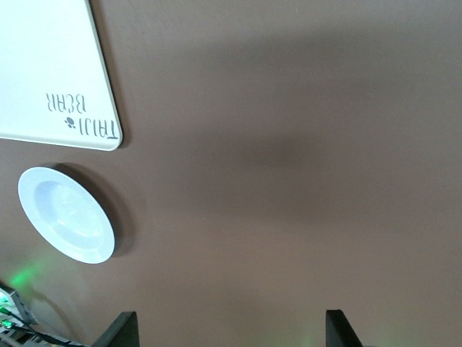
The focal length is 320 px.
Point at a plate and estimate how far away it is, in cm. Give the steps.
Position in the image: (67, 215)
Endpoints: (24, 172), (109, 257)
Span in the image = sqrt((109 - 24)^2 + (257 - 172)^2) = 120 px
Real span: about 21.9 cm
Depth = focal length * real span / span in the image = 320 * 21.9 / 120 = 58.4 cm
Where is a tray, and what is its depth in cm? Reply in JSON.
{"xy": [46, 82], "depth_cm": 49.4}
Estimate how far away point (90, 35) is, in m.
0.425
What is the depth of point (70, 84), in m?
0.480
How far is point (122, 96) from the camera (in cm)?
46.2
